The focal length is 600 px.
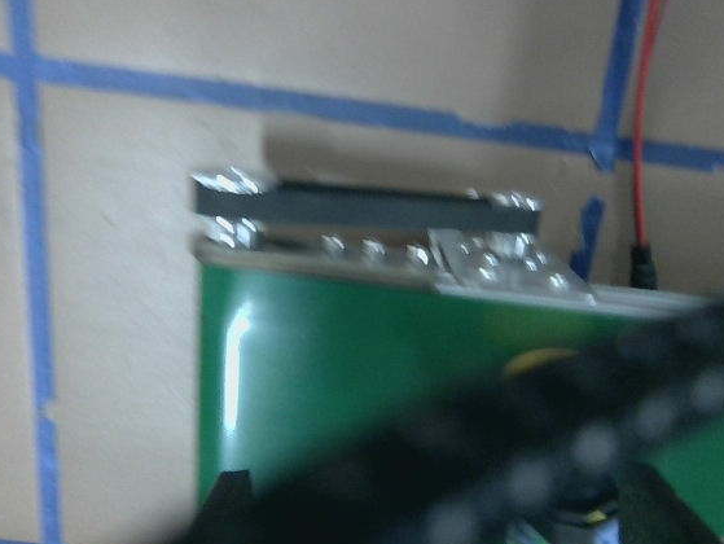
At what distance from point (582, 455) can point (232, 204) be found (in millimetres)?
129

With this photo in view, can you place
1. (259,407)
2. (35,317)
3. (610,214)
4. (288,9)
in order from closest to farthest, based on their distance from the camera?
(259,407)
(288,9)
(610,214)
(35,317)

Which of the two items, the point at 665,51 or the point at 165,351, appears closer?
the point at 665,51

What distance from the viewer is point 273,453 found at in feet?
0.72

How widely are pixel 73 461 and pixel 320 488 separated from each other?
0.20m

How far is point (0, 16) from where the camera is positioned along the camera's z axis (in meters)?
0.24

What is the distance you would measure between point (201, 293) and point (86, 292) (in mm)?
103

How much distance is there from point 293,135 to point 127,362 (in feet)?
0.44

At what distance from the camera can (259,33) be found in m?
0.24

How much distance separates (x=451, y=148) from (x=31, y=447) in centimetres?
24.9

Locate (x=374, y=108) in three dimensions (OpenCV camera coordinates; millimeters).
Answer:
(5, -68, 249)

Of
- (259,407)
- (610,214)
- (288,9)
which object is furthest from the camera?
(610,214)

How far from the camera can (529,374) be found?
18.8 centimetres

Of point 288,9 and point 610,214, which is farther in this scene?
point 610,214

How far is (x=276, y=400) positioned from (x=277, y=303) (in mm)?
37

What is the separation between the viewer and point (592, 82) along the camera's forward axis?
24.4cm

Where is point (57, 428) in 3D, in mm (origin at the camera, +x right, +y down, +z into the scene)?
(-148, 76, 299)

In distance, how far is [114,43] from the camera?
0.24 meters

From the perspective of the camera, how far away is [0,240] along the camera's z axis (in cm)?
27.0

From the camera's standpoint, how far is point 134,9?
0.784 ft

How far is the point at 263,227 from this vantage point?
0.658 feet

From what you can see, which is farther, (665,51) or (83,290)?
(83,290)

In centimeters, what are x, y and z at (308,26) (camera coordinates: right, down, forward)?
(-2.1, -9.8, 24.0)
